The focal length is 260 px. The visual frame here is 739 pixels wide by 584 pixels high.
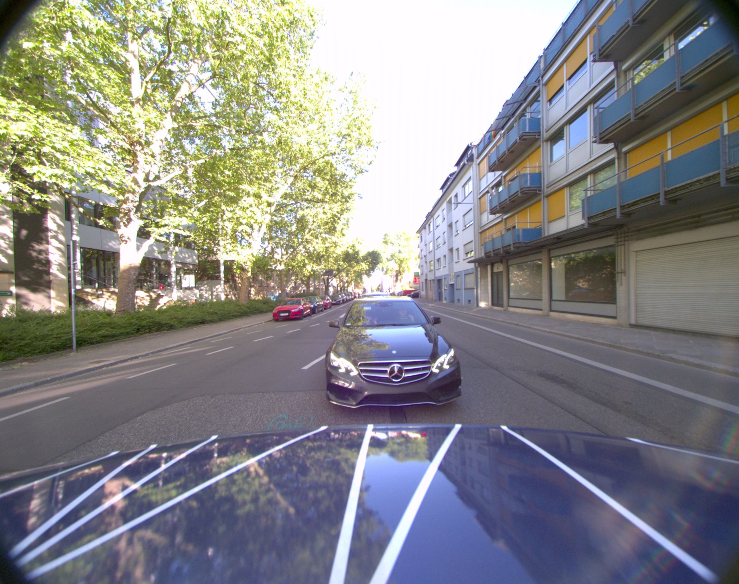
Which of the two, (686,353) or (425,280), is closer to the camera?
(686,353)

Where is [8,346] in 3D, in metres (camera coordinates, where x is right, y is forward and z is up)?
(-9.07, 6.50, -1.30)

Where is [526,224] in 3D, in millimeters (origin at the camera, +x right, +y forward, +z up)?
(7850, 13091, 3564)

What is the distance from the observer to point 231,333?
12196mm

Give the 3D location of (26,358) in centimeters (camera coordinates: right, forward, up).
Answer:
(-875, 659, -161)

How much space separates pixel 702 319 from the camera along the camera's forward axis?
691 centimetres

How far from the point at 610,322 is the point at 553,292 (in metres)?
3.37

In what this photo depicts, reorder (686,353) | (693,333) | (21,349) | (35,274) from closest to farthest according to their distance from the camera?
(686,353), (21,349), (693,333), (35,274)

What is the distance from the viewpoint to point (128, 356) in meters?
7.68

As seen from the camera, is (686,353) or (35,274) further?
(35,274)

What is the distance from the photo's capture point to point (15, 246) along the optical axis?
12204 millimetres

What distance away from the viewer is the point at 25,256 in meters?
12.5

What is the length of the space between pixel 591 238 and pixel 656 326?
12.5 feet

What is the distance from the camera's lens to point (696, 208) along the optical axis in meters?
6.70

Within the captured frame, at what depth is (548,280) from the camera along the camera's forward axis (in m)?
12.9

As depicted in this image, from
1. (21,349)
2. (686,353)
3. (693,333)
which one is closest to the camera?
(686,353)

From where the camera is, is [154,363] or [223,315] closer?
[154,363]

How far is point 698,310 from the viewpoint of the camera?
6.98 metres

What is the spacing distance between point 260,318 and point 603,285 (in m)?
23.0

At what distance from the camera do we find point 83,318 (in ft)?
29.1

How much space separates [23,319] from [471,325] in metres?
15.6

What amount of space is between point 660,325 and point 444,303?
72.7 ft

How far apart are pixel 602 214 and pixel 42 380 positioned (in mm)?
15336
